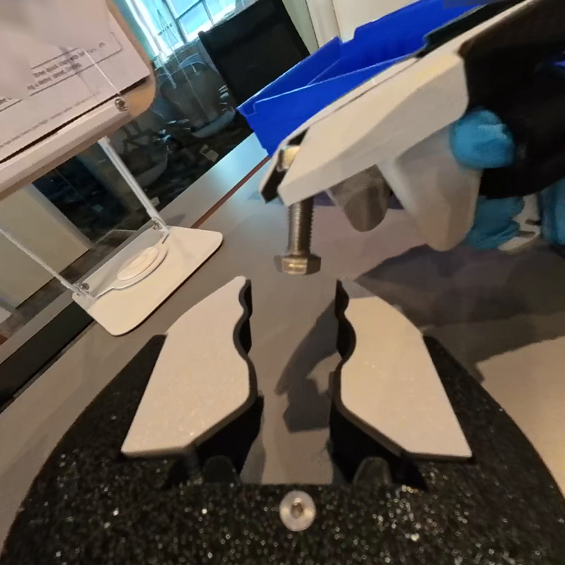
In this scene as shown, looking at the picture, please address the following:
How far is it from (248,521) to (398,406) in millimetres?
41

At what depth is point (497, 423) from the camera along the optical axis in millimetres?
64

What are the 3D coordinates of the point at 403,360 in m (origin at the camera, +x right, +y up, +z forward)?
(0.034, -0.022, 0.082)

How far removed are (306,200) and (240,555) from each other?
0.094 m

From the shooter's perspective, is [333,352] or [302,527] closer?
[302,527]

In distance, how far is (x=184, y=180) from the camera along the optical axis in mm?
3329

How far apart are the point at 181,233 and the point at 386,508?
17.27 inches

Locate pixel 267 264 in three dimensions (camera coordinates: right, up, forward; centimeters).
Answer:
(-1.4, 1.7, 29.7)

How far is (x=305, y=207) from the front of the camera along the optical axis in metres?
0.106

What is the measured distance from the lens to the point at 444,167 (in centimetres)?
9.7

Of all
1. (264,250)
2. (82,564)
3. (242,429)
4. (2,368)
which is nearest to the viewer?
(82,564)

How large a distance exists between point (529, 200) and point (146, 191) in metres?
3.344

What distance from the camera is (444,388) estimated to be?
7.3 centimetres

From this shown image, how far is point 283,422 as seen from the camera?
0.170 meters

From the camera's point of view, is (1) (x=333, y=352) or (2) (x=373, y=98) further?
(1) (x=333, y=352)

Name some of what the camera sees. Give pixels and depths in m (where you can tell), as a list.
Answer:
- steel bolt (298,234): 0.108 m
- hex nut (288,158)
- blue bin (323,100)

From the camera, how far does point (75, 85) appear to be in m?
0.329

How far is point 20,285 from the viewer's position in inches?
121.31
